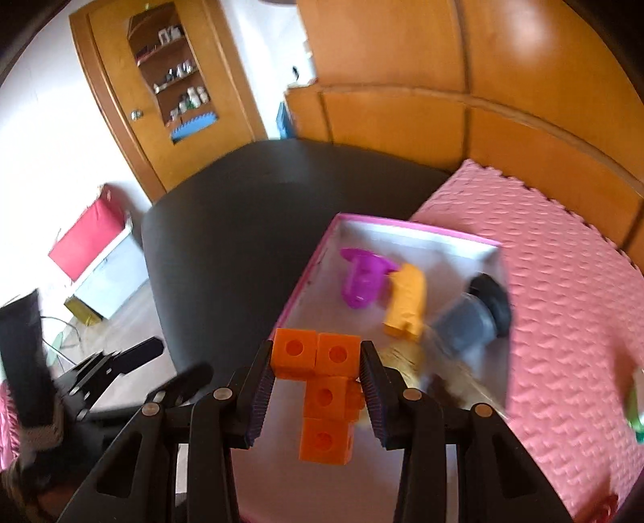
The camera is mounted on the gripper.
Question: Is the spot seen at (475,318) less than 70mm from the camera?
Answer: no

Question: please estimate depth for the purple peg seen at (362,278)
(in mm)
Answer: 205

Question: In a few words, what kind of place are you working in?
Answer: An indoor room with wooden panelling

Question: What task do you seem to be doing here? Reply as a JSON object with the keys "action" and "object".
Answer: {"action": "holding over a box, either picking up or putting in", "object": "joined orange blocks"}

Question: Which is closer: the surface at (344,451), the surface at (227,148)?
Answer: surface at (344,451)

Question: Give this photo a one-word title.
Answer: Gripping

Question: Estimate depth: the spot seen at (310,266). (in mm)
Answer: 231

